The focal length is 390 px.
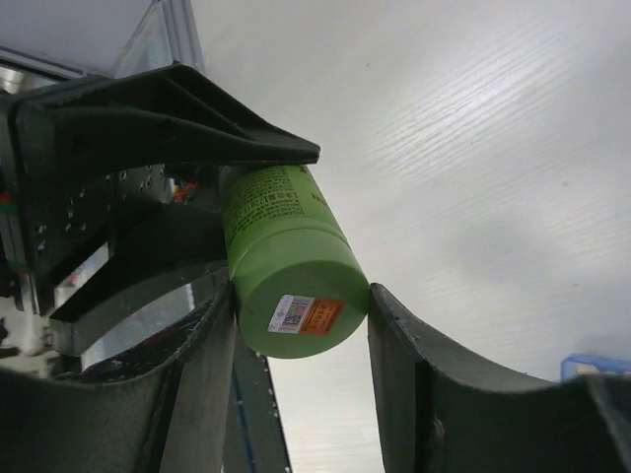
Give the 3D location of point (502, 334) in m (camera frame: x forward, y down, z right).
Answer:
(0.254, 0.063, 0.124)

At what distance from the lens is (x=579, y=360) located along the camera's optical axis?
219 millimetres

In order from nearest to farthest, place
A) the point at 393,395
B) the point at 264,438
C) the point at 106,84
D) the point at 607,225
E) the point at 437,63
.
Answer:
the point at 393,395
the point at 106,84
the point at 607,225
the point at 437,63
the point at 264,438

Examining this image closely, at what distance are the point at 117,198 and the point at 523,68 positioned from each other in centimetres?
25.2

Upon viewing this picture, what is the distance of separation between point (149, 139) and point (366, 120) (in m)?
0.23

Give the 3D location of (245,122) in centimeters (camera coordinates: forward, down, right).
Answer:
(18.9, -5.7, -3.4)

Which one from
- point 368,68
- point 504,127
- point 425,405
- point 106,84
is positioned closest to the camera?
point 425,405

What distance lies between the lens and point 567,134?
23.1 cm

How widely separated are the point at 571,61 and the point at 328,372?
29.9cm

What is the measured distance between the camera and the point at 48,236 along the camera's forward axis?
0.13m

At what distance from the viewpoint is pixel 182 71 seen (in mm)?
180

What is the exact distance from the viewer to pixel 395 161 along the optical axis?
1.020ft

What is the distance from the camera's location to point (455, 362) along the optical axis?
0.252ft

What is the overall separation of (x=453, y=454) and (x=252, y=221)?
0.10 meters

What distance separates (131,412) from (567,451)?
52 millimetres

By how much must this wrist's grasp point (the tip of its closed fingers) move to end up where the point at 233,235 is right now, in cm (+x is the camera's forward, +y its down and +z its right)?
(0.3, -2.2, -2.9)

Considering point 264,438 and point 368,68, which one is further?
point 264,438

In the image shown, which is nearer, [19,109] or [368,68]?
[19,109]

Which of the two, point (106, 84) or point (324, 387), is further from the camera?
point (324, 387)

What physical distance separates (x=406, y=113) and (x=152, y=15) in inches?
20.66

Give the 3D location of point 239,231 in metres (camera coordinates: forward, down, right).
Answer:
(0.148, -0.003, -0.029)

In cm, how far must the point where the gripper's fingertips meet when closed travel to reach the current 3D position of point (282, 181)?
4.9

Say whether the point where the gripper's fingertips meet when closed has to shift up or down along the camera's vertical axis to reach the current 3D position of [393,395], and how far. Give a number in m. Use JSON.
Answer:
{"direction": "down", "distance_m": 0.018}

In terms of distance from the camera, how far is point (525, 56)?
0.807 feet

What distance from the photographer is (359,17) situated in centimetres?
33.7

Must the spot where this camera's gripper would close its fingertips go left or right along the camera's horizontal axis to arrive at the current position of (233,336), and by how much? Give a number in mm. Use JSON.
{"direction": "left", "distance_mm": 21}

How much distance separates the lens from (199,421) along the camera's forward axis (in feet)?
0.27
